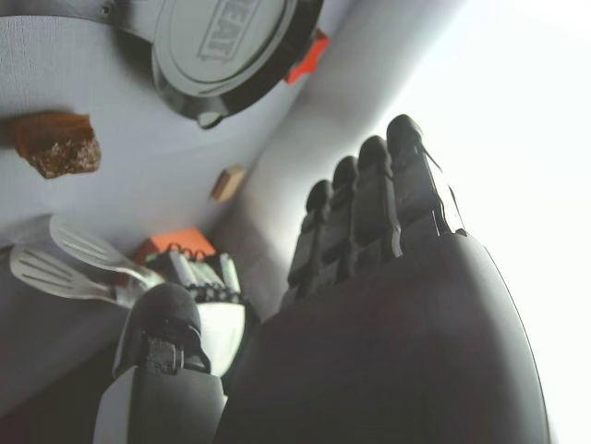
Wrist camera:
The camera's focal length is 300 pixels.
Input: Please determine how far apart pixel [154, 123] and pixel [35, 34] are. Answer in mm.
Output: 114
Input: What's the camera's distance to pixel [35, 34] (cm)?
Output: 14.6
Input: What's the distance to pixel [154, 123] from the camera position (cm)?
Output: 26.0
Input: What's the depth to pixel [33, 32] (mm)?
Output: 145
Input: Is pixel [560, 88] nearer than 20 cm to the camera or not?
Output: No.
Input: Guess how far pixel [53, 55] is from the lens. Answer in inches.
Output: 6.3
